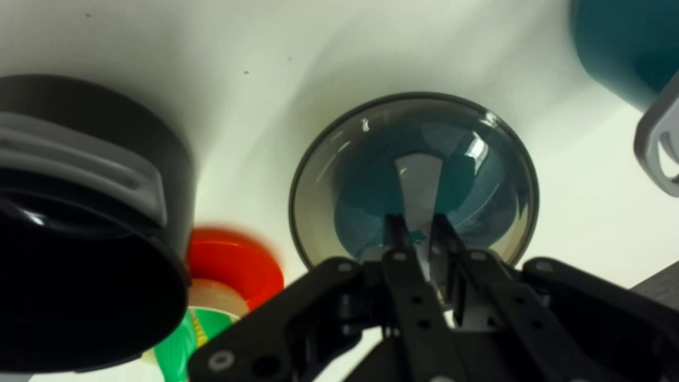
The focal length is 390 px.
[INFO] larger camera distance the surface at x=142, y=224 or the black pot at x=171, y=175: black pot at x=171, y=175
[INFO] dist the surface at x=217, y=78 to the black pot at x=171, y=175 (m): 0.05
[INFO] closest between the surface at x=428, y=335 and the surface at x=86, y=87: surface at x=428, y=335
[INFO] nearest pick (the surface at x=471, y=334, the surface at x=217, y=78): surface at x=471, y=334
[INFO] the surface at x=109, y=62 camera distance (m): 0.17
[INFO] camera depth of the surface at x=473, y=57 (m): 0.20
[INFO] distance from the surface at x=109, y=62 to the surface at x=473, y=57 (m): 0.17
